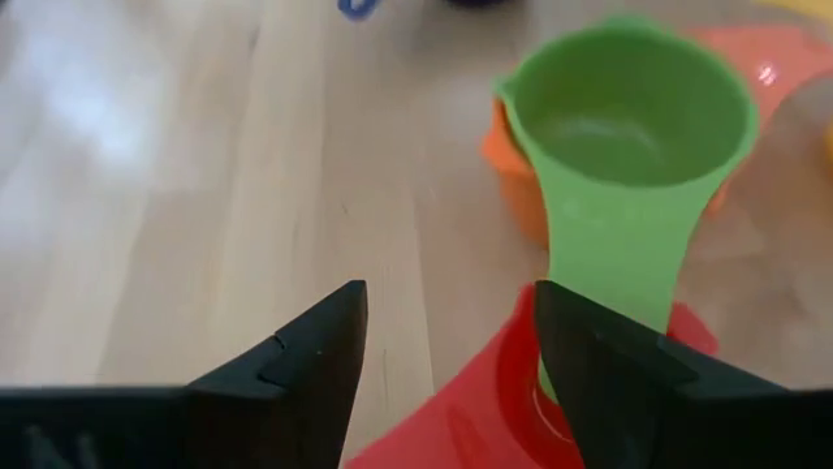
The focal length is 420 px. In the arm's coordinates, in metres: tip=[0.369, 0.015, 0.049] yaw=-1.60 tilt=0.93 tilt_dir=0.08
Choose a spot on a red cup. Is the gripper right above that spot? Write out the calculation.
Red cup: pixel (475, 417)
Spot straight below the gripper: (465, 367)
Error right in the image ≈ 0.003 m
Error up in the image ≈ -0.022 m
Image right, in the arm's axes = (cos(yaw), sin(yaw)) = (cos(-1.60), sin(-1.60)) = (-0.029, -1.000)
Image up, in the arm's axes = (-sin(yaw), cos(yaw)) = (1.000, -0.029)
Move = error right * image right + error up * image up = 0.003 * (-0.029, -1.000) + (-0.022) * (1.000, -0.029) = (-0.022, -0.002) m
Goal = tip + move = (0.369, 0.015) + (-0.022, -0.002) = (0.347, 0.013) m
Distance to move = sqrt((-0.022)^2 + (-0.002)^2) = 0.022 m
Lined up (within 0.02 m)? 0.022 >= 0.02, so no
